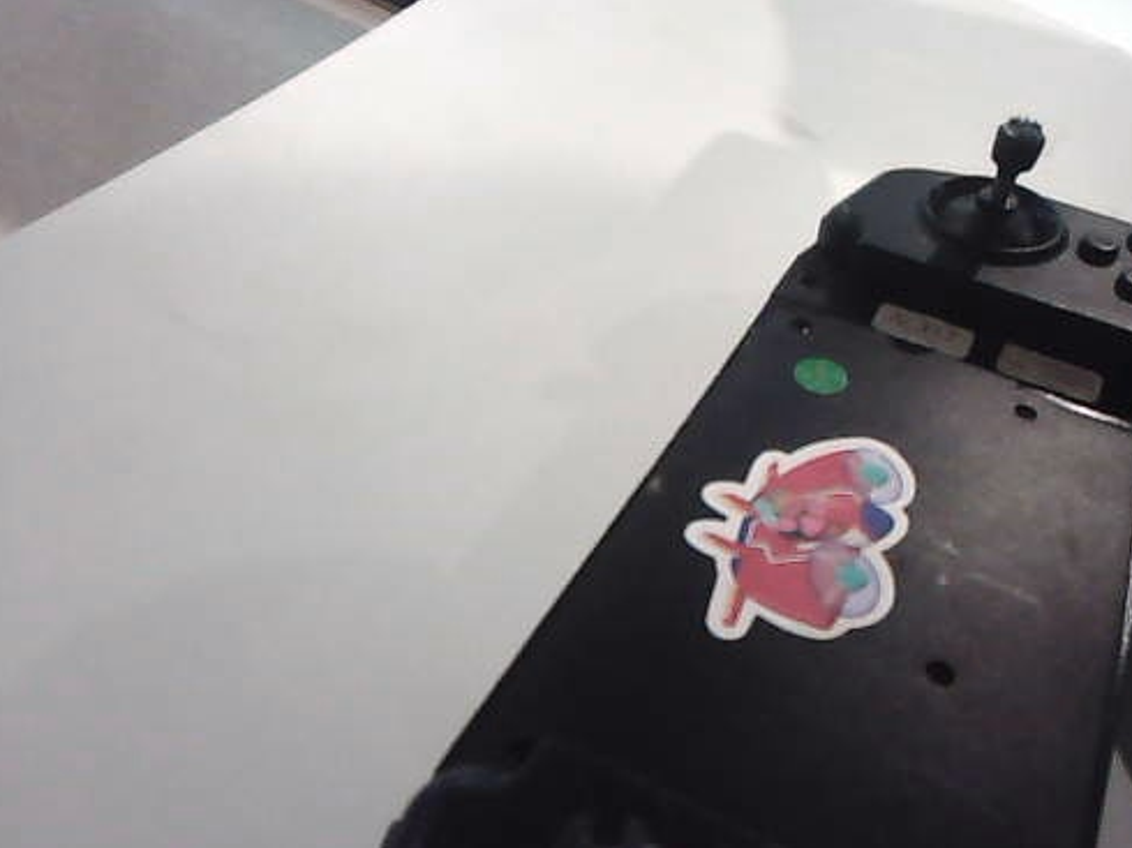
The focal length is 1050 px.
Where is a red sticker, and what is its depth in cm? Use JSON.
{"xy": [805, 539], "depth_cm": 16.4}
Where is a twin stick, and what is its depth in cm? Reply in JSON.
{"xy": [1013, 158], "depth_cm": 21.0}
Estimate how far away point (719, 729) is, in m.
0.138
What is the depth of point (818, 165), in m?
0.296
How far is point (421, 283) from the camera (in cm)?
22.4
